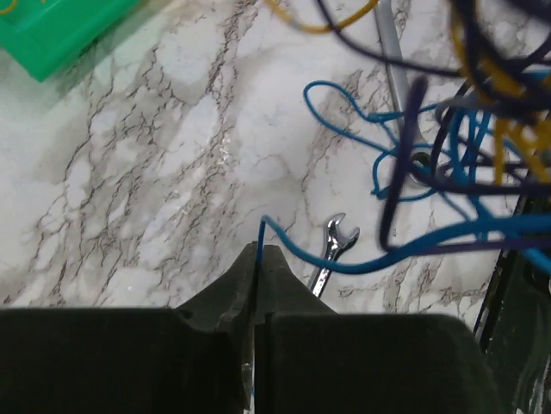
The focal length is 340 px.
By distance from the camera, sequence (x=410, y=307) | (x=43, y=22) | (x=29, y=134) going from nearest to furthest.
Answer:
(x=43, y=22)
(x=29, y=134)
(x=410, y=307)

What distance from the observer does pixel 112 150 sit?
0.237 metres

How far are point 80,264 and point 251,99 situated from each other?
17.6 cm

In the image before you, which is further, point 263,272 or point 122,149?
point 122,149

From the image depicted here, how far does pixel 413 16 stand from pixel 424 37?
25 mm

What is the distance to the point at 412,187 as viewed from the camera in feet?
0.999

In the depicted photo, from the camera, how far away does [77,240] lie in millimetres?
220

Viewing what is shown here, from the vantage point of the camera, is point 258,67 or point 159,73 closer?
point 159,73

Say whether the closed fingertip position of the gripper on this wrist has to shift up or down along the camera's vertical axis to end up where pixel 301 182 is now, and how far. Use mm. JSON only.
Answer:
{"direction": "up", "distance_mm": 42}

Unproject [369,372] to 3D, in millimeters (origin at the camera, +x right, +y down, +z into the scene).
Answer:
(8, 14, 29)

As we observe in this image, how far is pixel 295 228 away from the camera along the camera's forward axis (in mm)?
265

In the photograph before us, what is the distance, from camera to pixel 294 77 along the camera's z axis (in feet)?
0.961

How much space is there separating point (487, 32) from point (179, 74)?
1.142ft

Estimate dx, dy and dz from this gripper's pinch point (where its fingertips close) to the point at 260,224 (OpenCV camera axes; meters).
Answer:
(-0.007, -0.008, 0.107)

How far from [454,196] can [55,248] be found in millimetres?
329

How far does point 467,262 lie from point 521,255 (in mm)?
66

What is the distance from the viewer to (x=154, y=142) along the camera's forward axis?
247mm

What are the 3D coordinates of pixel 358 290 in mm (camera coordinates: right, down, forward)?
(65, 63, 270)

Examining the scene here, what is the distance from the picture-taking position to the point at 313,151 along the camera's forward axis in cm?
28.4

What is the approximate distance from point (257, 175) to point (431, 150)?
0.170m

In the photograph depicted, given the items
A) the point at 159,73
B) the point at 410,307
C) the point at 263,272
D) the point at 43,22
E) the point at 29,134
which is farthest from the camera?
the point at 410,307

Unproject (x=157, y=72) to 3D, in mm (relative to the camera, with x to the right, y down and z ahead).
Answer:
(-92, -106, 258)

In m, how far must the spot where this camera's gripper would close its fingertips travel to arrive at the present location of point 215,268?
0.103

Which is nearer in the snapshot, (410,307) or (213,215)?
(213,215)

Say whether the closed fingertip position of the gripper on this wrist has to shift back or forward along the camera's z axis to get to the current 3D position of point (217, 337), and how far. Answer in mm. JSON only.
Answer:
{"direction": "back", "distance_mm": 107}

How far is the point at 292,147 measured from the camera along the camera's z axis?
27.8 centimetres

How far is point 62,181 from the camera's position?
224 mm
